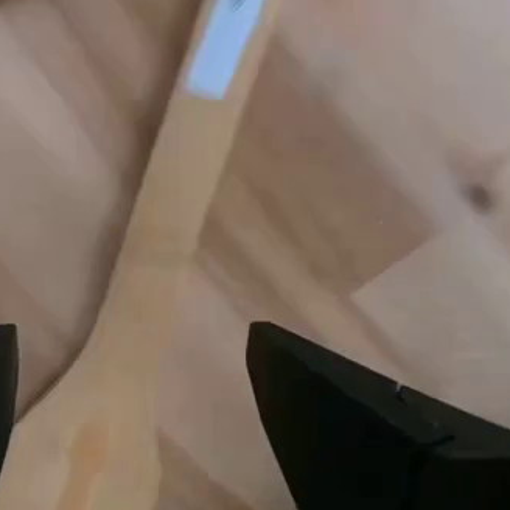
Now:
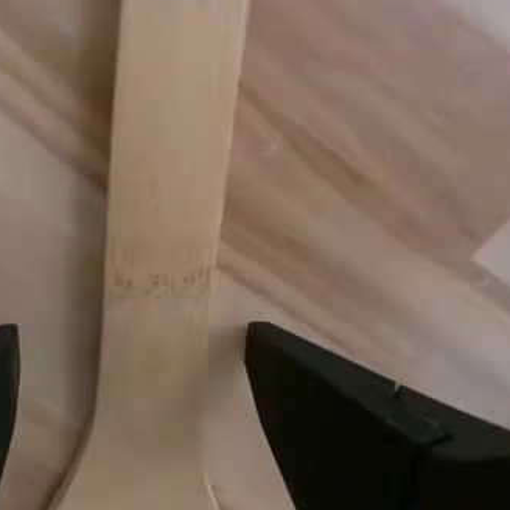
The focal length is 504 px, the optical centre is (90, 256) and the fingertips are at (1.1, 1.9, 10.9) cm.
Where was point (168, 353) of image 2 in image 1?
[153, 307]
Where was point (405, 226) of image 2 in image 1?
[312, 264]
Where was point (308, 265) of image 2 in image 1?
[250, 274]
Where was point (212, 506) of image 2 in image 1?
[150, 428]
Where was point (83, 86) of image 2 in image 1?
[138, 128]
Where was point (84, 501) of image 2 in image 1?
[66, 391]
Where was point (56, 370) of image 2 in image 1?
[72, 297]
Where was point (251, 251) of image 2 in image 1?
[217, 256]
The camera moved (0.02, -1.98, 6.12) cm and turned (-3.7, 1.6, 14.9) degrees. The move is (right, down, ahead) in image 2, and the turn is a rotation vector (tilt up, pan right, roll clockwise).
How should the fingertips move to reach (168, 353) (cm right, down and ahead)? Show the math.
Match in image 1: (153, 307)
Lens distortion: small
Corrected for the turn = (153, 307) rotated by (3.7, -1.6, -14.9) degrees = (145, 259)
Shift in y = 259 - 353 = -94 px
Pixels from centre = 259 - 256 = 3 px
Depth = (focal length * move down - pixels from centre * move ahead) / shift = (504 * (-1.98) - 3 * 6.12) / (-94) = (-997.92 - 18.36) / (-94) = -1016.28 / (-94) = 10.8 cm
Right of the camera = (x - centre x) * depth / focal length = (168 - 90) * 10.8 / 504 = 1.7 cm
Down from the camera = (y - centre y) * depth / focal length = (353 - 256) * 10.8 / 504 = 2.1 cm
From the fingertips = (right, down, depth) - fingertips = (1.7, 2.1, 10.8) - (1.1, 1.9, 10.9) = (0.6, 0.2, -0.1) cm
Would the fingertips close on that exact spot? yes
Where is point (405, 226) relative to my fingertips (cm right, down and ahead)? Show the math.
Match in image 1: (312, 264)
Lens distortion: small
Corrected for the turn = (312, 264) rotated by (3.7, -1.6, -14.9) degrees = (287, 177)
Shift in x = 287 - 405 = -118 px
Pixels from centre = 287 - 90 = 197 px
Depth = (focal length * move right - pixels from centre * move ahead) / shift = (504 * 0.02 - 197 * 6.12) / (-118) = (10.08 - 1205.64) / (-118) = -1195.56 / (-118) = 10.1 cm
Right of the camera = (x - centre x) * depth / focal length = (405 - 90) * 10.1 / 504 = 6.3 cm
Down from the camera = (y - centre y) * depth / focal length = (226 - 256) * 10.1 / 504 = -0.6 cm
From the fingertips = (right, down, depth) - fingertips = (6.3, -0.6, 10.1) - (1.1, 1.9, 10.9) = (5.2, -2.5, -0.8) cm
Would the fingertips close on that exact spot? no
